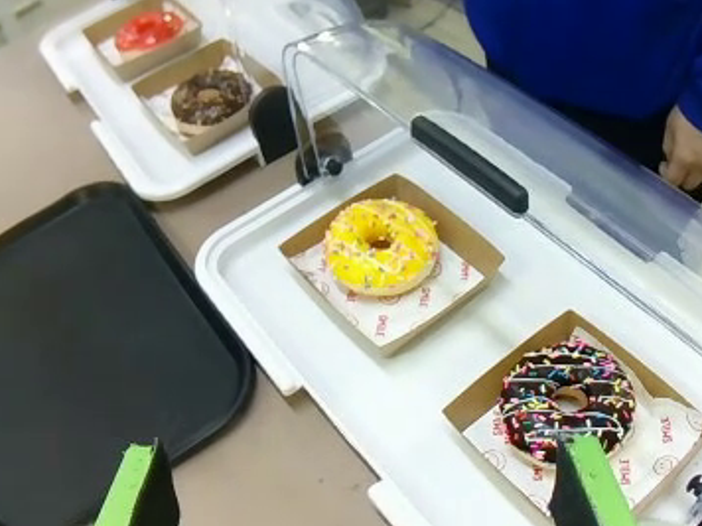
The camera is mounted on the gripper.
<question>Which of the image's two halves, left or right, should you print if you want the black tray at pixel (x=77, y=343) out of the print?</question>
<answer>Right.</answer>
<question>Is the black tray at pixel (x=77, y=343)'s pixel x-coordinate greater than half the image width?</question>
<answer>No.</answer>
